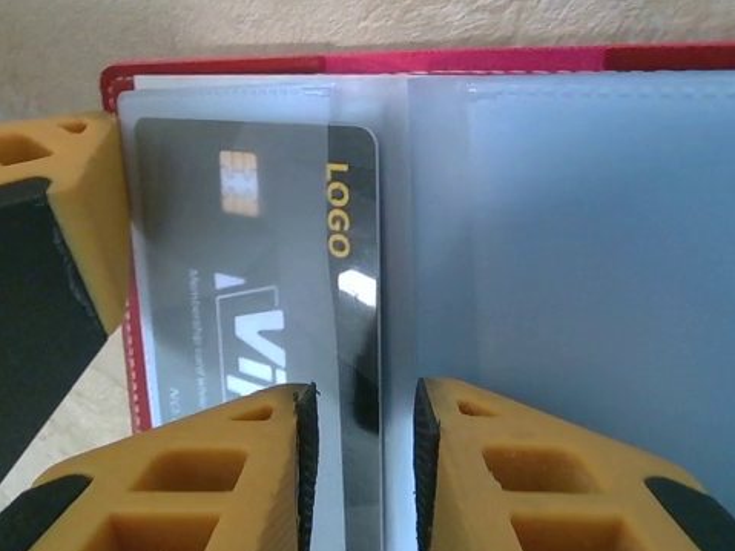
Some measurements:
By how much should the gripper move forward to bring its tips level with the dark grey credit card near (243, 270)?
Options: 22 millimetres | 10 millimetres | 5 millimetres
22 millimetres

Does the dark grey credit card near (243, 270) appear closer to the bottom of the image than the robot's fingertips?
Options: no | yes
no

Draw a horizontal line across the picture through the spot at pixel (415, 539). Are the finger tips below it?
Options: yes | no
no

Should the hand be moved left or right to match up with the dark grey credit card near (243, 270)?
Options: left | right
left

